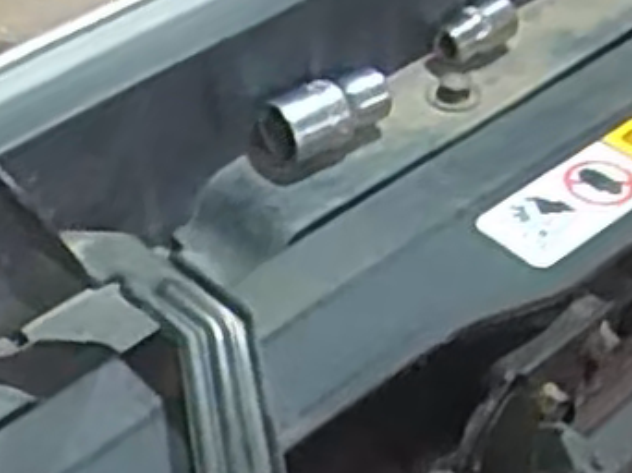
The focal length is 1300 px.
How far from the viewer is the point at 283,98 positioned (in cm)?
39.6

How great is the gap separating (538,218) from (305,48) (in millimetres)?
89

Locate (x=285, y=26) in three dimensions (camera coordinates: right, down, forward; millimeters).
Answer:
(-9, -64, 395)

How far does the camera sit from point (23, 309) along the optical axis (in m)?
0.365

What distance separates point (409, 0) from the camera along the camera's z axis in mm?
418

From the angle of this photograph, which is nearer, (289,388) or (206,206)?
(289,388)

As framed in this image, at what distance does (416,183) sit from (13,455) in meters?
0.145

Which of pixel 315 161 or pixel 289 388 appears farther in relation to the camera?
pixel 315 161

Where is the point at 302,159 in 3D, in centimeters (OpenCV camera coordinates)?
(-0.4, -2.3, 39.5)

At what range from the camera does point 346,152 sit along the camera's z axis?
40.3cm

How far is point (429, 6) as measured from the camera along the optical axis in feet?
1.393

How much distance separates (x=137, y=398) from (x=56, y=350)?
52 mm

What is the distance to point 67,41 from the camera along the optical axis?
361 mm

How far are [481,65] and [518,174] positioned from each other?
0.058m

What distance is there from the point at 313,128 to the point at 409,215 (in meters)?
0.042

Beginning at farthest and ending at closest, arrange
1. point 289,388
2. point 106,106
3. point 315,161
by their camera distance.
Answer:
point 315,161
point 106,106
point 289,388

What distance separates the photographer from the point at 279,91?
0.400 m

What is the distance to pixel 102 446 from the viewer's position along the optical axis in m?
0.314

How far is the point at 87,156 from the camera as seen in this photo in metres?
0.361

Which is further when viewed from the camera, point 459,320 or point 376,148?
point 376,148

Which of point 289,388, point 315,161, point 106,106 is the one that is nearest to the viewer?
point 289,388

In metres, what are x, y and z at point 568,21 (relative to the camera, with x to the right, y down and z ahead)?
(0.087, -0.074, 0.456)

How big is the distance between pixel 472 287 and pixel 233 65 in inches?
3.91
